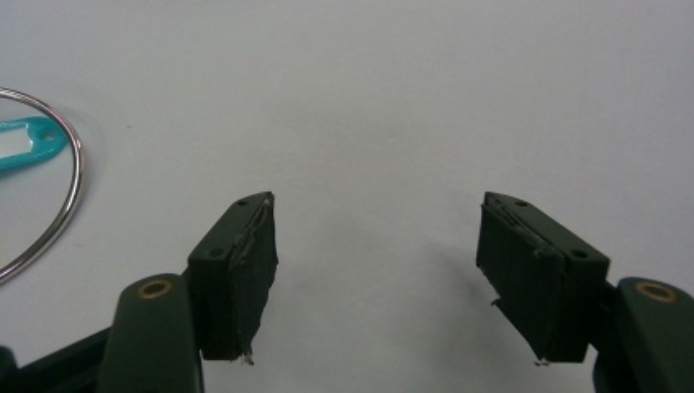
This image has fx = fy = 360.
Report the depth value at pixel (627,49). (in mm) Just the number.
170
What is the distance between the camera and pixel (45,35), in mm? Just the number.
183
does pixel (540,264) exceed 46 millimetres in distance from the camera
Answer yes or no.
yes
Where along the depth axis is pixel (223,66), counting from the camera, in mm? Just the number.
168
How far away from the viewer does pixel (591,274) sit, in mm? Just the number.
63
Measure pixel (591,274) to pixel (223,66), straight line. (in mm) Just the number.
165
How far is pixel (367,77) away from pixel (540,264), in mm? Just the number.
119
